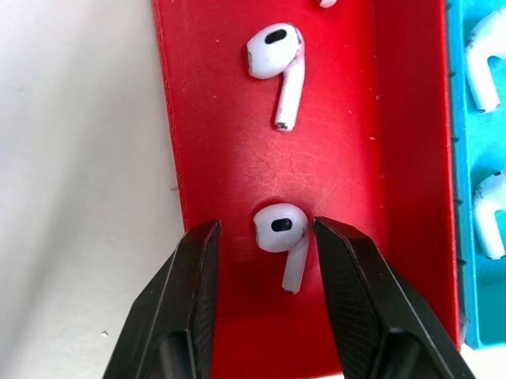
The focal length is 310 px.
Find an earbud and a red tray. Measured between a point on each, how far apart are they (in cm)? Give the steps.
Earbud: at (281, 225), depth ≈ 10.9 cm
Red tray: at (364, 159), depth ≈ 11.6 cm
Offset in the image plane ≈ 3.9 cm
Depth offset = 11.6 − 10.9 = 0.7 cm
Total distance = √(offset in the image plane² + depth offset²) = √(3.9² + 0.7²) = 4.0 cm
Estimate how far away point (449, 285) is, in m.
0.092
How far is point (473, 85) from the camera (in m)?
0.113
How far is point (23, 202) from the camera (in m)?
0.113
